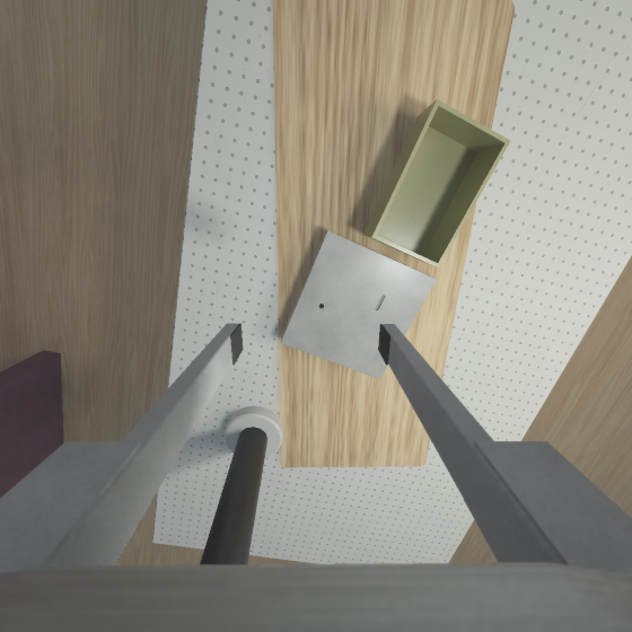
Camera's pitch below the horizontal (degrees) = 71
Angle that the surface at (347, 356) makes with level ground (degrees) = 0
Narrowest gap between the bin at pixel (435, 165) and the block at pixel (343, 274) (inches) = 0.5
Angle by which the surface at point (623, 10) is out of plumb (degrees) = 90
